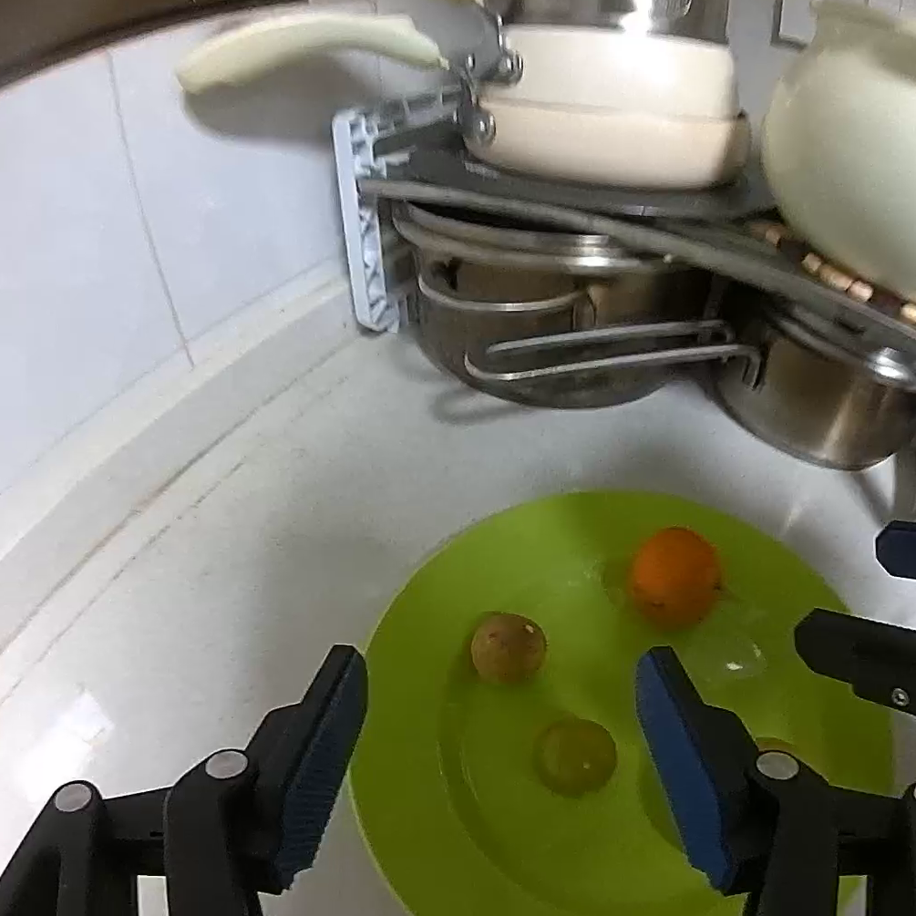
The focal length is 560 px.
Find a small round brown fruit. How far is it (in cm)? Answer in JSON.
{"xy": [509, 645], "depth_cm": 20.3}
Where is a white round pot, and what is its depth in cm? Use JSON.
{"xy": [905, 139], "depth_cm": 13.5}
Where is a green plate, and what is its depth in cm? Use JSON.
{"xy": [581, 900], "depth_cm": 15.6}
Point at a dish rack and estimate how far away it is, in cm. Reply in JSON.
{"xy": [418, 139], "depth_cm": 29.8}
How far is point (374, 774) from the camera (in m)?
0.177
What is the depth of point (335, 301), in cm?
35.4
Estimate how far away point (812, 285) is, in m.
0.201
